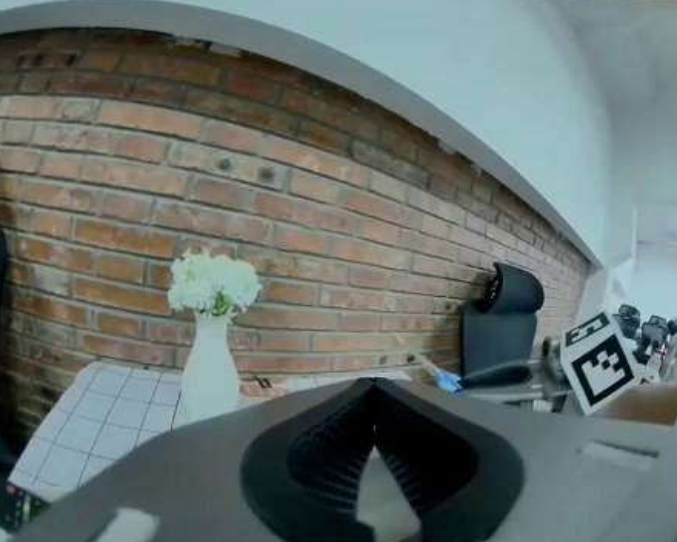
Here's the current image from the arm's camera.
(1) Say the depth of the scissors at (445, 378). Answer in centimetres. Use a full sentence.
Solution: From the viewpoint of this photo, the scissors at (445, 378) is 24.9 centimetres away.
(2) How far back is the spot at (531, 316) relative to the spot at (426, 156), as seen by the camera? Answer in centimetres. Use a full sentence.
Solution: The spot at (531, 316) is more remote from the camera than the spot at (426, 156) by 17.4 centimetres.
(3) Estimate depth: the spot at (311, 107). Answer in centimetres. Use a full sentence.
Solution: The spot at (311, 107) lies at roughly 44.3 centimetres from the camera.
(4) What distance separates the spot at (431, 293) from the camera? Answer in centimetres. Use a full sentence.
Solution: The depth of the spot at (431, 293) is 66.2 centimetres.
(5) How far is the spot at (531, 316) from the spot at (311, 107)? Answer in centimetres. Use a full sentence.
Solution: In the real scene, the spot at (531, 316) and the spot at (311, 107) are separated by 103.9 centimetres, point to point.
